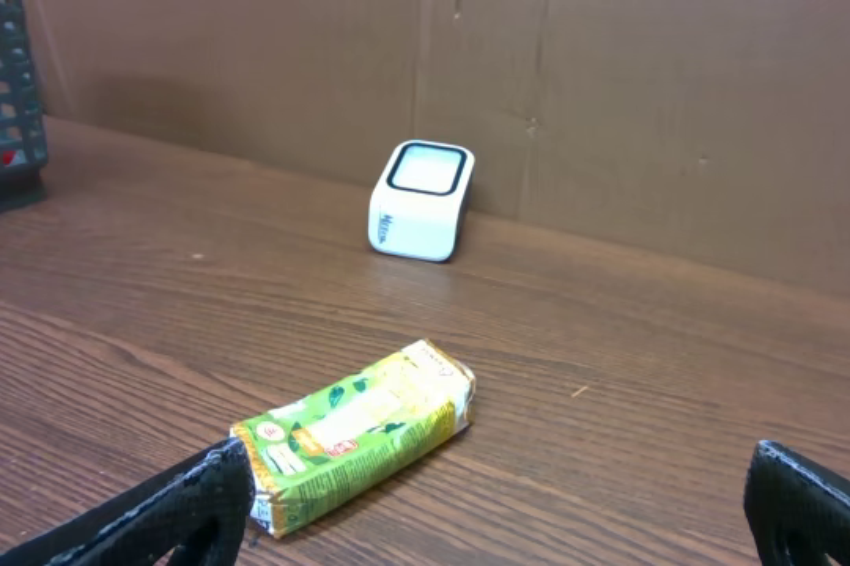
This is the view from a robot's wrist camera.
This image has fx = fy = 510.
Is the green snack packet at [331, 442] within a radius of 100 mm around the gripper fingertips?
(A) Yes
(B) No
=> (B) No
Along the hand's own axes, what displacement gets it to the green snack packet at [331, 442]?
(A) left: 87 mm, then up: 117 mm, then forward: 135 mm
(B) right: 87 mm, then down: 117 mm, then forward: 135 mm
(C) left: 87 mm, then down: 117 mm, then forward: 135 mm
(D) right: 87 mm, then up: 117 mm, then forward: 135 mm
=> (C) left: 87 mm, then down: 117 mm, then forward: 135 mm
